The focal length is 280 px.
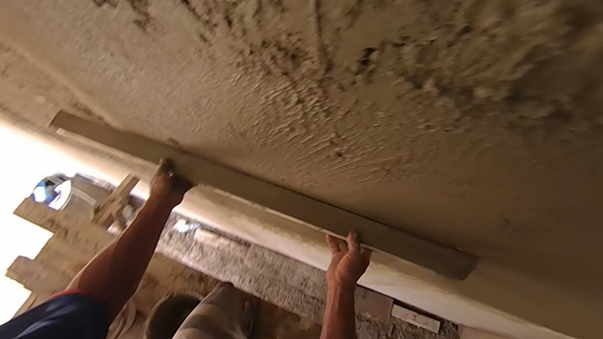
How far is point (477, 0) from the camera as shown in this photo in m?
0.15

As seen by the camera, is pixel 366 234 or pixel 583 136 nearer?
pixel 583 136

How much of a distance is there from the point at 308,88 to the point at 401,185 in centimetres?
21.7

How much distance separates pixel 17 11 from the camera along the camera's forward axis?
0.35m

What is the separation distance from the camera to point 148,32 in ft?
0.96

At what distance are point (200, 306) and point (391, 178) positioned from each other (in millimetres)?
602

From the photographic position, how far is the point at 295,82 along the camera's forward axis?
0.911ft

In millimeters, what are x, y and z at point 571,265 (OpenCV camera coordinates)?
(1107, 396, 1130)

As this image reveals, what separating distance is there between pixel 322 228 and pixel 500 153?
404 mm

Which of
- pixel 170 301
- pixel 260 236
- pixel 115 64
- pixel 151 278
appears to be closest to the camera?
pixel 115 64

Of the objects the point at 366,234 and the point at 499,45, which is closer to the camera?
the point at 499,45

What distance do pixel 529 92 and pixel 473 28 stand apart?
0.06 meters

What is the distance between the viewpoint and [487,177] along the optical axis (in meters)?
0.30

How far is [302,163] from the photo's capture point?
468 mm

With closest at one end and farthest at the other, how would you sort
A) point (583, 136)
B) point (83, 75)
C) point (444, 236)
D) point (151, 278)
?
1. point (583, 136)
2. point (83, 75)
3. point (444, 236)
4. point (151, 278)

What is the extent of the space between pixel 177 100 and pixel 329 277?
17.00 inches

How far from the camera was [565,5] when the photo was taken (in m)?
0.14

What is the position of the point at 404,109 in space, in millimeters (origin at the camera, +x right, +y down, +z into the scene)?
(95, -55, 253)

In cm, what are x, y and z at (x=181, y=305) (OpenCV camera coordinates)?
(-44.9, 50.8, 102.9)

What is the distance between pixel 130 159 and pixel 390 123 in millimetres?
1518

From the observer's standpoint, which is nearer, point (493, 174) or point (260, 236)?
point (493, 174)

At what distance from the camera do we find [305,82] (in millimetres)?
271

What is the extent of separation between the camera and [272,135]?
1.356ft
